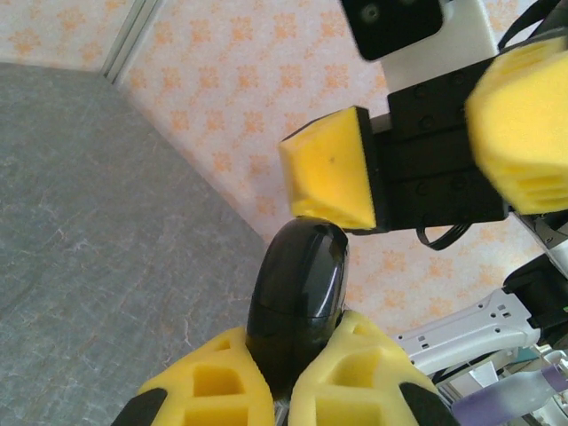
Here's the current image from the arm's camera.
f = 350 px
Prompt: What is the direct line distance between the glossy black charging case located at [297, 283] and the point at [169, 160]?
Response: That's roughly 28.3 in.

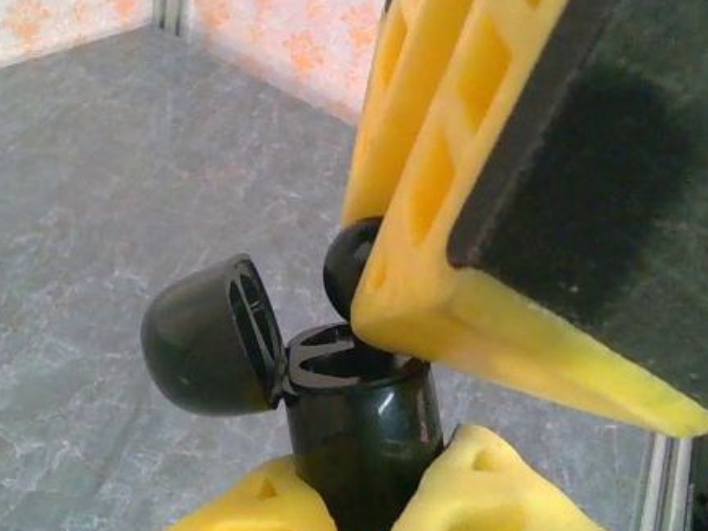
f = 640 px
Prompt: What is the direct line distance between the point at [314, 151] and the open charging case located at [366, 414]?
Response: That's roughly 24.5 in.

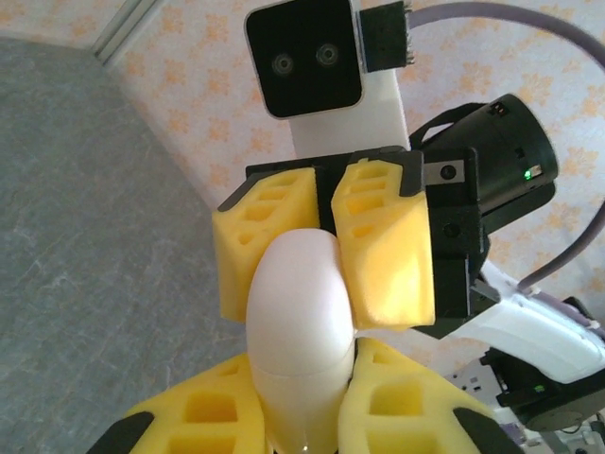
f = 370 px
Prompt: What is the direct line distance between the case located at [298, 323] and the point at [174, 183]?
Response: That's roughly 27.3 in.

